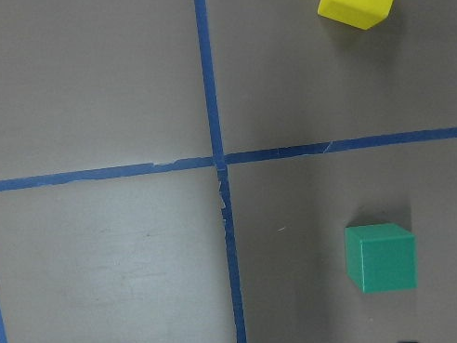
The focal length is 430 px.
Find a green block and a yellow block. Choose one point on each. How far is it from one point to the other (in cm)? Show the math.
Green block: at (380, 249), depth ≈ 37.6 cm
Yellow block: at (356, 0), depth ≈ 34.0 cm
Gap across the image ≈ 20.3 cm
Depth gap = 37.6 - 34.0 = 3.6 cm
Straight-line distance = sqrt(gap across the image^2 + depth gap^2) = sqrt(20.3^2 + 3.6^2) = 20.6 cm
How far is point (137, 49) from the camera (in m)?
0.391
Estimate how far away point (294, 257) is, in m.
0.429
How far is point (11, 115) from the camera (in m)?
0.399
